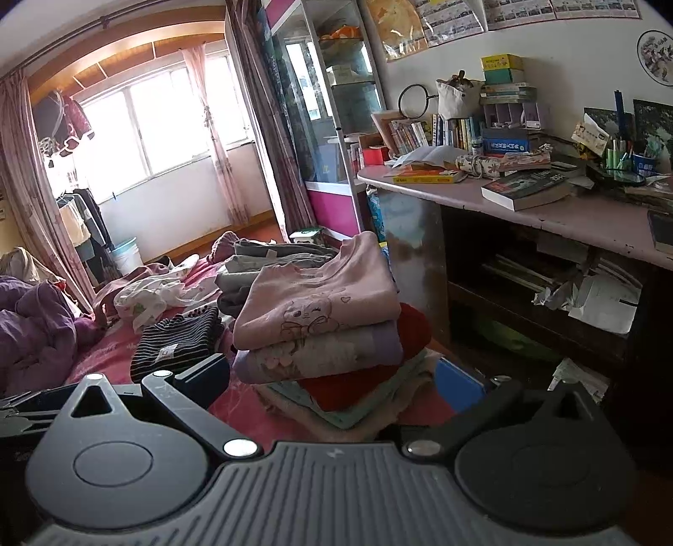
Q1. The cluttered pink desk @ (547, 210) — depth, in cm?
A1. Approximately 57 cm.

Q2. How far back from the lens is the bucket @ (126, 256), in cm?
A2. Approximately 269 cm.

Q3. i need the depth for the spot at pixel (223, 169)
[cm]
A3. Approximately 315 cm.

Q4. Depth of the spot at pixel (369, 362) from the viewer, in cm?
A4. Approximately 34 cm.

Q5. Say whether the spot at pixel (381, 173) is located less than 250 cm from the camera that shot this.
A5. Yes.

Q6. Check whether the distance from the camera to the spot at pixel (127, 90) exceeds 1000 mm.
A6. Yes.

